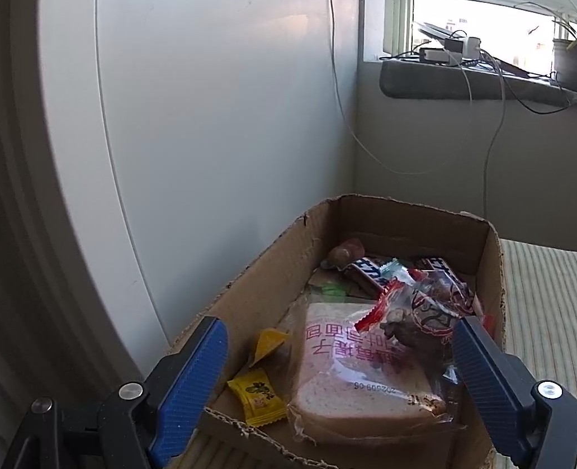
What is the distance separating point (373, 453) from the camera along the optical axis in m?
0.165

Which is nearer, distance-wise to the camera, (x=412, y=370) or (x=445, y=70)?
(x=412, y=370)

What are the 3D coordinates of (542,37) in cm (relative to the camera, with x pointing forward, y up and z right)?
(93.6, 81.3, 99.0)

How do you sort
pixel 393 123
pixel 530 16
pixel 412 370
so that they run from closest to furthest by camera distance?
pixel 412 370 → pixel 393 123 → pixel 530 16

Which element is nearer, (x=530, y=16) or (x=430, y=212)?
(x=430, y=212)

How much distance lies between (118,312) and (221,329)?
0.342 feet

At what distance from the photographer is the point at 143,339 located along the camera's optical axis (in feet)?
0.673

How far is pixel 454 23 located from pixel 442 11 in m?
0.072

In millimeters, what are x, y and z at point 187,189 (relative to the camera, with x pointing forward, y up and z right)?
(242, 32, -74)

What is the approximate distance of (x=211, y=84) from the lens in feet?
0.793

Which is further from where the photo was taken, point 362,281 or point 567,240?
point 567,240

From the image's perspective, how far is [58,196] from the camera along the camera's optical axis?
0.452 feet

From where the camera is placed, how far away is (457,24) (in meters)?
1.076

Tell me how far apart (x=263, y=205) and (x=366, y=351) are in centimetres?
21.7

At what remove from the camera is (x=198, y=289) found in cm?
27.1

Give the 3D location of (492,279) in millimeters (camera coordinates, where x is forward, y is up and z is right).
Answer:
(230, -36, 156)

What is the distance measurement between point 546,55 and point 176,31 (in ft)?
4.830

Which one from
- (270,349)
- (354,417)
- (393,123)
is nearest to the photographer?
(354,417)

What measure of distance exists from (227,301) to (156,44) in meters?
0.168

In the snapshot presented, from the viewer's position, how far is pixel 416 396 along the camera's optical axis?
0.154 metres

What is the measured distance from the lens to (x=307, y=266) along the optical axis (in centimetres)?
31.3

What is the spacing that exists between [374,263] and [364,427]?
0.162 metres

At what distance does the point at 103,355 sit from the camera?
7.76 inches
